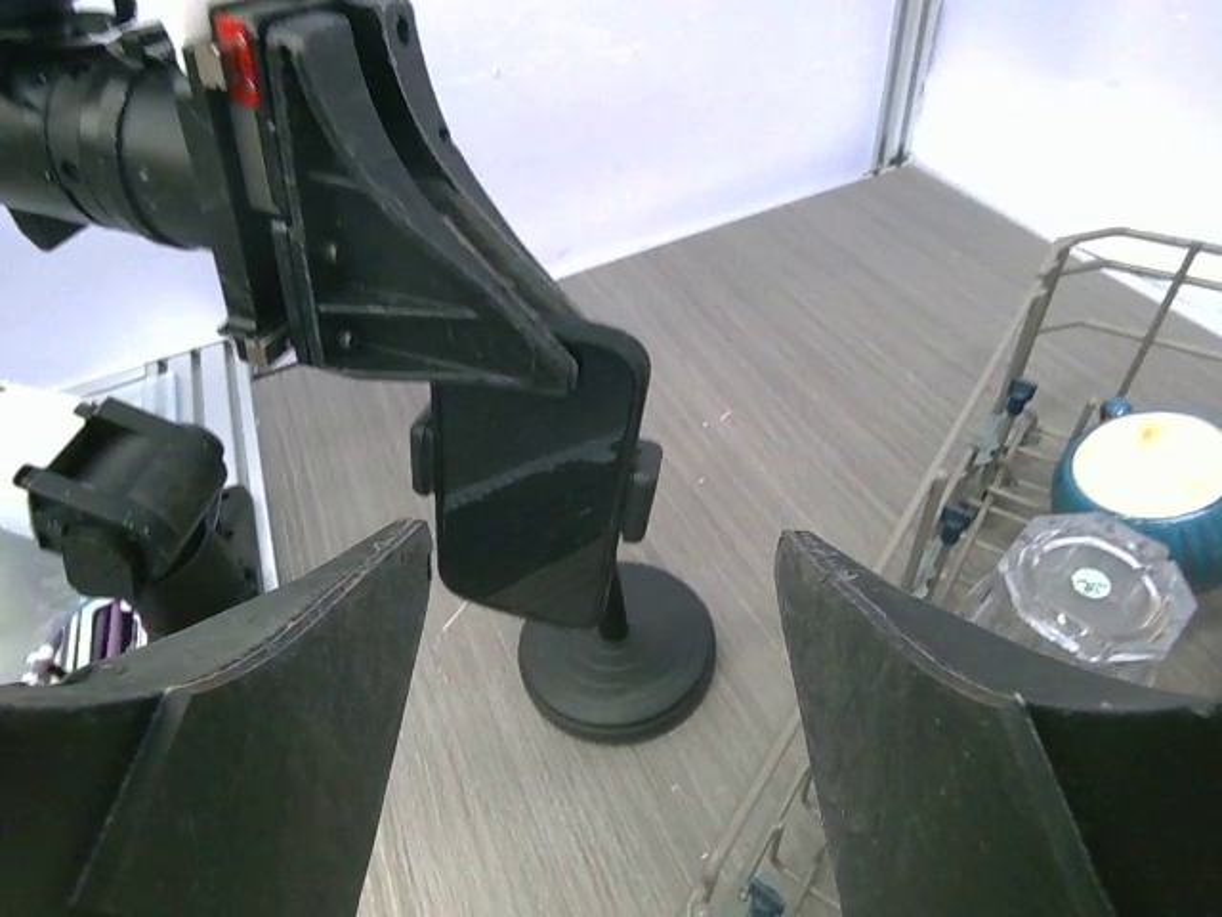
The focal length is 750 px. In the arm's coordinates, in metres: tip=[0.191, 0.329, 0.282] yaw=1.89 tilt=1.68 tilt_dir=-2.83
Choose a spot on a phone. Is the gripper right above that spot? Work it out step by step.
Phone: at (531, 469)
Going straight down, the gripper lands: below the image
Offset right in the image ≈ -0.033 m
Offset up in the image ≈ 0.091 m
Image right, in the arm's axes = (cos(yaw), sin(yaw)) = (cos(1.89), sin(1.89)) = (-0.314, 0.949)
Image up, in the arm's axes = (-sin(yaw), cos(yaw)) = (-0.949, -0.314)
Move = offset right × image right + offset up × image up = -0.033 × (-0.314, 0.949) + 0.091 × (-0.949, -0.314) = (-0.076, -0.060) m
New position = tip + move = (0.191, 0.329) + (-0.076, -0.060) = (0.115, 0.269) m
Length of the move = √((-0.076)² + (-0.060)²) = 0.097 m
Lined up (within 0.02 m)? 0.097 ≥ 0.02, so no
